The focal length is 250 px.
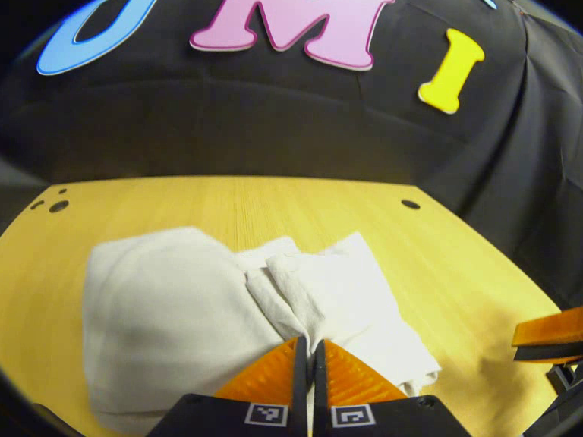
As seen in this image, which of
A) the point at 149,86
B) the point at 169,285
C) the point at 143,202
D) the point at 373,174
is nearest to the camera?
the point at 169,285

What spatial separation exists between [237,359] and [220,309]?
0.041 m

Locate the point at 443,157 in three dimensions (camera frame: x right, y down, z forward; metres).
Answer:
(0.470, -0.227, 0.632)

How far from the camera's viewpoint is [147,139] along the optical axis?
1.449ft

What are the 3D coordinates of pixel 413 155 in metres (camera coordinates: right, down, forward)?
(0.344, -0.212, 0.613)

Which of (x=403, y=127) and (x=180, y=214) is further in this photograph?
(x=403, y=127)

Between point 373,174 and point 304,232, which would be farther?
point 373,174

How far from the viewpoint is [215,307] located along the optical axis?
152 millimetres

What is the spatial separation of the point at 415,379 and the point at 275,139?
532 mm

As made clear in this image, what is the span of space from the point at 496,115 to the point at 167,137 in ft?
3.083

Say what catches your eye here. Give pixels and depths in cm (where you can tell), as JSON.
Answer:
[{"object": "white trousers", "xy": [168, 311], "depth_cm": 14.5}, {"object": "yellow wooden table", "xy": [480, 288]}]

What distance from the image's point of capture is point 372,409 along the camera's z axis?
0.055 meters

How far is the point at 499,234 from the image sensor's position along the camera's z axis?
554mm

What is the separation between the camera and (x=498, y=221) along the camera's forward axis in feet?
1.841

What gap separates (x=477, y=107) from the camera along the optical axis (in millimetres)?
491

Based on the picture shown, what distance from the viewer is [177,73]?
342mm

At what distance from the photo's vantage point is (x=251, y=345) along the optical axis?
0.131 metres

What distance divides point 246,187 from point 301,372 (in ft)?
1.609
